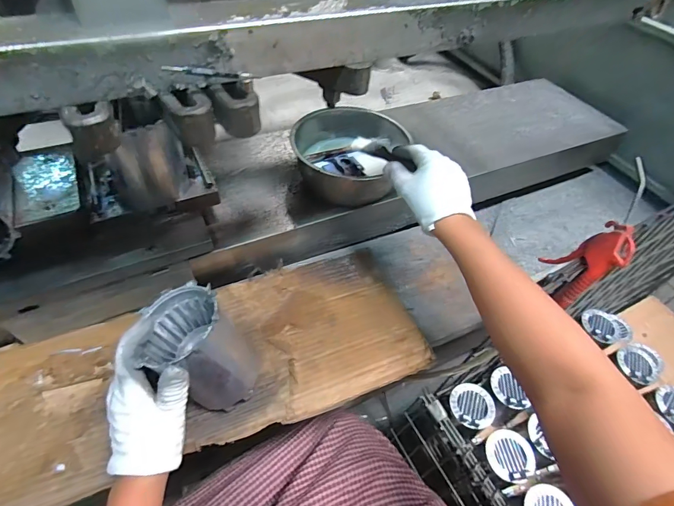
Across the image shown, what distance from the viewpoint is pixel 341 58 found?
32.6 centimetres

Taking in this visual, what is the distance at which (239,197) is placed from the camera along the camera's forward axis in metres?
0.604

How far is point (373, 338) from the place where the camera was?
511 mm

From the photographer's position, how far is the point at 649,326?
1.134m

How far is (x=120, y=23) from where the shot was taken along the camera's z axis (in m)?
0.257

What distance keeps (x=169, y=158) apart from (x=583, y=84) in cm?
93.2

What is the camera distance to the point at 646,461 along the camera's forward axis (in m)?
0.264

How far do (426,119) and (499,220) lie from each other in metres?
0.251

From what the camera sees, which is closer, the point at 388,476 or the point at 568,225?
the point at 388,476

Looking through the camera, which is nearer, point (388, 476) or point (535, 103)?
point (388, 476)

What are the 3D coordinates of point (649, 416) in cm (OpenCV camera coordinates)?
(23.8, 12.5, 29.4)

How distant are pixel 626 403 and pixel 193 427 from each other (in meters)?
0.413

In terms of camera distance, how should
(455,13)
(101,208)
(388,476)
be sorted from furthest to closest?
(388,476)
(101,208)
(455,13)

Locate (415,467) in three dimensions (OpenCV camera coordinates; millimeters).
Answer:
(175, 478, 858)

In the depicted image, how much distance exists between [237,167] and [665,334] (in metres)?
1.277

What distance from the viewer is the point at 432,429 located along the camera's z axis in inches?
31.83

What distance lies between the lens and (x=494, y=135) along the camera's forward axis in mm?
730

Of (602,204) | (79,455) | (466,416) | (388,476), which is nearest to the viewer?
(79,455)

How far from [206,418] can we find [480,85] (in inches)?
44.75

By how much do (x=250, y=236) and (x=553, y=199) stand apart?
665 millimetres

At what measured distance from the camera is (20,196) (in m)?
0.446

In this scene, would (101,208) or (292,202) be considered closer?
(101,208)

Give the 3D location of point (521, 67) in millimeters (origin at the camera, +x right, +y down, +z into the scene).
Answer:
(487, -489, 1014)
